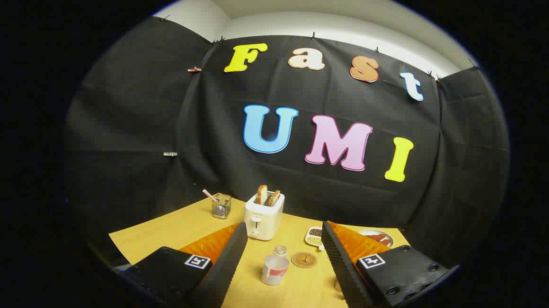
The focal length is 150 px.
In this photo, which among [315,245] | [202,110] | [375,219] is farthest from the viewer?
[202,110]

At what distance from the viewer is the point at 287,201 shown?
866mm

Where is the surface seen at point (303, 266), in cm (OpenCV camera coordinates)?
(8.4, 41.1, 35.9)

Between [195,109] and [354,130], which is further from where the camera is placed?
[195,109]

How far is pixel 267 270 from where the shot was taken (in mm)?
251

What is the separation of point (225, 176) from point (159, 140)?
0.533m

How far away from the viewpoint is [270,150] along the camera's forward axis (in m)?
0.871

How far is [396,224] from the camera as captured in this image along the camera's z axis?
27.88 inches

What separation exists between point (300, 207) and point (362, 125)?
25.54 inches

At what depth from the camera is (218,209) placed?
0.618m

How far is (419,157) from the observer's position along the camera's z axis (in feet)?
2.188

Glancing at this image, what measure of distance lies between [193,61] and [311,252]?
1500mm

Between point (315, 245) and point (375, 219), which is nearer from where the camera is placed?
point (315, 245)

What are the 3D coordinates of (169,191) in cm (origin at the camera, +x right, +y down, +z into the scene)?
(-76.3, 29.3, 89.8)

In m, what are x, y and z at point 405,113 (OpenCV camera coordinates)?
(0.813, -0.316, 0.679)

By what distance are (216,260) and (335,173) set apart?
0.820 metres

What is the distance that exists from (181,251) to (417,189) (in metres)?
1.192

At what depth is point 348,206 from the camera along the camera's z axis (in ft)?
2.582

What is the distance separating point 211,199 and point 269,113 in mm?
648

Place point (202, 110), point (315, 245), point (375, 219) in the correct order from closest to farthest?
point (315, 245)
point (375, 219)
point (202, 110)

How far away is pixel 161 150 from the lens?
82.7 cm

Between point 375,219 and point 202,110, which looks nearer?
point 375,219

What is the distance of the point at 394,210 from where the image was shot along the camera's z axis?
28.11 inches
